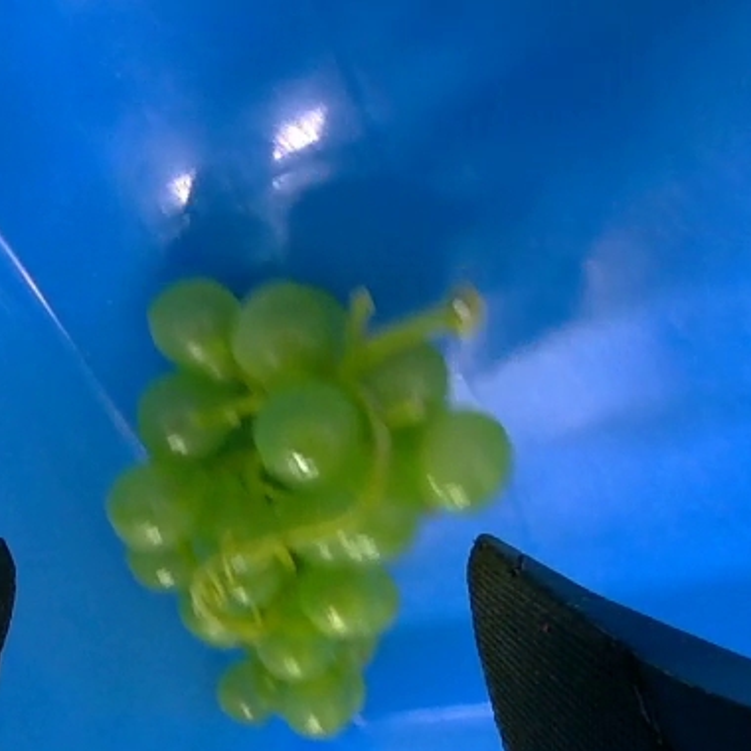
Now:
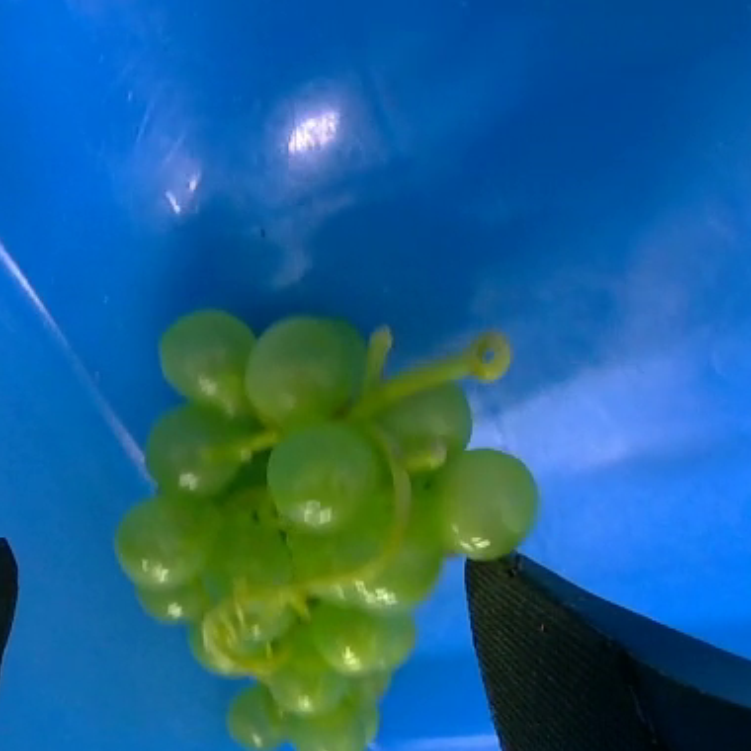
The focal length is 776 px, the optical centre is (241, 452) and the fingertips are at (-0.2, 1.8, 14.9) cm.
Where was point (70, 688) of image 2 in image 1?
[63, 660]
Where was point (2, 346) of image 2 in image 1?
out of view
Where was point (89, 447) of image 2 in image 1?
[80, 428]
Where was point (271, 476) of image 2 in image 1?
[257, 435]
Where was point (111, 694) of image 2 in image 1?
[104, 668]
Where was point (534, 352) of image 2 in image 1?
[505, 317]
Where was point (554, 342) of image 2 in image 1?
[523, 306]
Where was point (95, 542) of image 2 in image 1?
[88, 519]
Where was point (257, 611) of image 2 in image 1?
[244, 569]
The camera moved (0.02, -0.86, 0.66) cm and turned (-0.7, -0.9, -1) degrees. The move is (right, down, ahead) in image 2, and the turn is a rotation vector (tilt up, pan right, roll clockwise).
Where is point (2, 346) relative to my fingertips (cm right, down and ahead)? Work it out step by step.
Match in image 1: out of view, so can't triangulate
Estimated depth ≈ 16.3 cm
Right of the camera = (x - centre x) * depth / focal length = (2 - 241) * 16.3 / 776 = -5.0 cm
Down from the camera = (y - centre y) * depth / focal length = (346 - 452) * 16.3 / 776 = -2.2 cm
Offset = (right, down, depth) - fingertips = (-5.0, -2.2, 16.3) - (-0.2, 1.8, 14.9) = (-4.8, -4.0, 1.4) cm
Between the fingers? no
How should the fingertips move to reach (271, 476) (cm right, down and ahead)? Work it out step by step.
Match in image 1: (257, 435)
Lens distortion: small
Corrected for the turn = (257, 435) rotated by (0.7, 0.9, 1) degrees = (270, 426)
Disparity in y = 426 - 476 = -50 px
Pixels from centre = 426 - 452 = -26 px
Depth = (focal length * move down - pixels from centre * move ahead) / disparity = (776 * (-0.86) - (-26) * 0.66) / (-50) = (-667.36 - (-17.16)) / (-50) = -650.2 / (-50) = 13.0 cm
Right of the camera = (x - centre x) * depth / focal length = (271 - 241) * 13.0 / 776 = 0.5 cm
Down from the camera = (y - centre y) * depth / focal length = (476 - 452) * 13.0 / 776 = 0.4 cm
Offset = (right, down, depth) - fingertips = (0.5, 0.4, 13.0) - (-0.2, 1.8, 14.9) = (0.7, -1.4, -1.9) cm
Between the fingers? no
